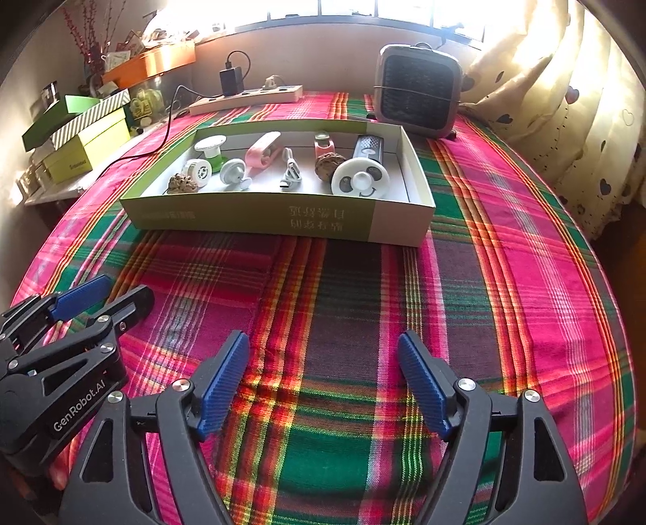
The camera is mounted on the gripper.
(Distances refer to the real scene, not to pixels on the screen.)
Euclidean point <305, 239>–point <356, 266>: 4.0 centimeters
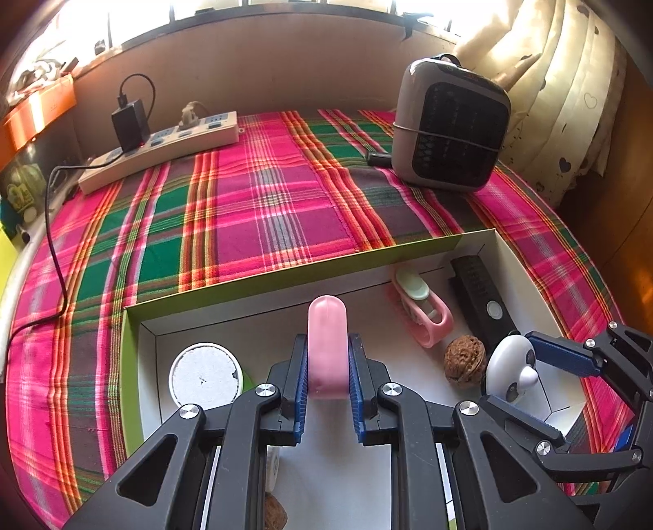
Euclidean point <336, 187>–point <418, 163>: 8.0 centimeters
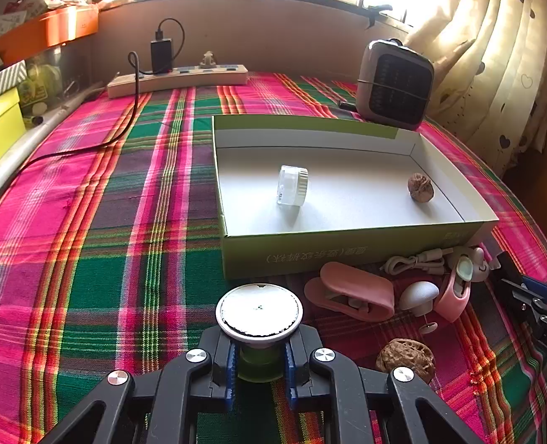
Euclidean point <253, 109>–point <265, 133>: 11.2 centimeters
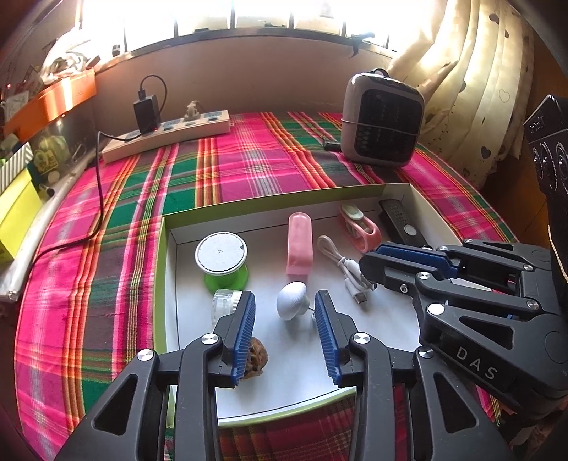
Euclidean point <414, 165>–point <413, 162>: 1.7 centimeters
